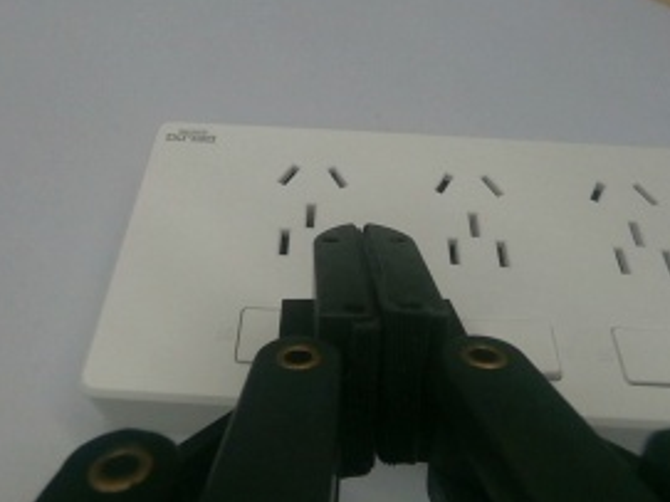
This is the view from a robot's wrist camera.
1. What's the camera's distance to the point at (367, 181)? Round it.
Around 0.15 m
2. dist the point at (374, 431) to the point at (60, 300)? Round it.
Around 0.11 m
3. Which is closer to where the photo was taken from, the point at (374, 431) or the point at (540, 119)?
The point at (374, 431)
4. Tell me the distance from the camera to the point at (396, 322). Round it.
Around 0.08 m
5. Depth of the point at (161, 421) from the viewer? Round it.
Around 0.12 m
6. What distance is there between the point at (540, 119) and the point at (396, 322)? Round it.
Around 0.17 m
